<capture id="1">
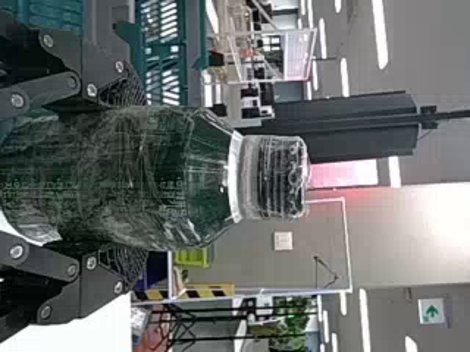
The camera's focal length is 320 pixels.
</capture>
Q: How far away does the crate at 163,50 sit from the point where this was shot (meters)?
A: 0.64 metres
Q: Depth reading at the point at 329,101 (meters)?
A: 1.62 metres
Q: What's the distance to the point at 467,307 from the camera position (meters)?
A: 2.47 metres
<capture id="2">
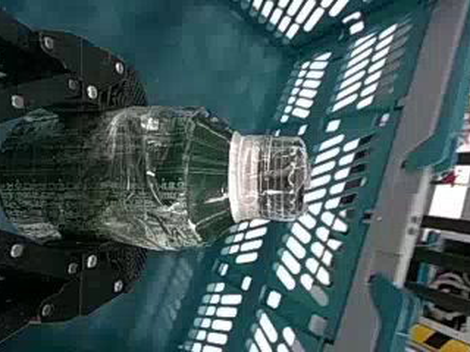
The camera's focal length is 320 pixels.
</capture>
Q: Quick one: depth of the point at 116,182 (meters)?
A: 0.15 metres
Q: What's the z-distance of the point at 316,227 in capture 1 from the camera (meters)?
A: 2.21 metres
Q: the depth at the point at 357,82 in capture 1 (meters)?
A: 5.36 metres
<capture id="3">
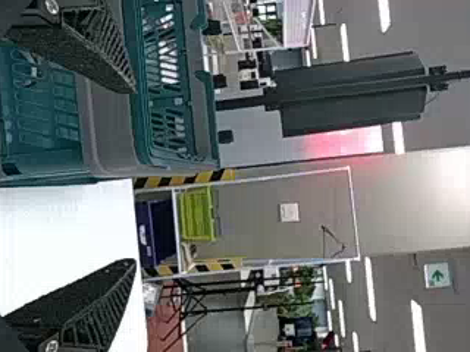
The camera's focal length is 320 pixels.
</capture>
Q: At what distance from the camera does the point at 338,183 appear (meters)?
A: 2.18 metres
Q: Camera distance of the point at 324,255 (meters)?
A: 2.17 metres
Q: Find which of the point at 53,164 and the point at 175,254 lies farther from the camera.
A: the point at 175,254
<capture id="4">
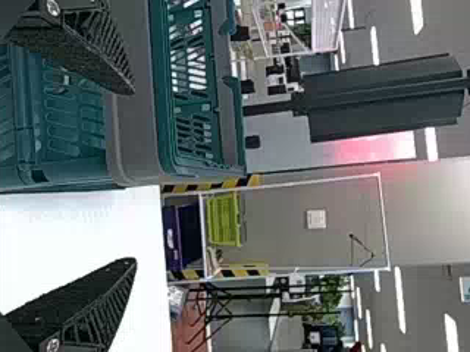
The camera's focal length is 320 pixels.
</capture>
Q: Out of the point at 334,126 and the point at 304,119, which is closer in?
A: the point at 334,126
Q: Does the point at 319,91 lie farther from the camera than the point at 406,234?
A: nope
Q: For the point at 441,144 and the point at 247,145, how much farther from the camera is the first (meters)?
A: 1.51 metres
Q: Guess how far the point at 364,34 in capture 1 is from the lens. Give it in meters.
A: 4.90 metres
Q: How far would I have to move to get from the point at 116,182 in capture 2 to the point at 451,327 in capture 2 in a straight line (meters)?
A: 2.00 metres
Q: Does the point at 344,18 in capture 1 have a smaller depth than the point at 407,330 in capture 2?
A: nope
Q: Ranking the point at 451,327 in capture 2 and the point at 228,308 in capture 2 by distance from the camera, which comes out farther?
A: the point at 451,327 in capture 2
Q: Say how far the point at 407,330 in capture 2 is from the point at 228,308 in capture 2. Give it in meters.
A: 0.18 metres
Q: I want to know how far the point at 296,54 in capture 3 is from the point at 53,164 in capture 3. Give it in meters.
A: 8.08 metres
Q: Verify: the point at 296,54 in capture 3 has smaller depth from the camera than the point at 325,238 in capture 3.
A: nope
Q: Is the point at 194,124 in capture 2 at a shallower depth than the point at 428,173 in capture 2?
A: yep
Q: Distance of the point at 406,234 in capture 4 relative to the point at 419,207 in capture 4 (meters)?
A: 0.20 metres
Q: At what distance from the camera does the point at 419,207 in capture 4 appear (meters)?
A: 2.00 metres
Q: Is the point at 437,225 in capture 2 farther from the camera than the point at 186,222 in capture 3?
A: nope
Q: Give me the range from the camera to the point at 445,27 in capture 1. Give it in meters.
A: 2.67 metres
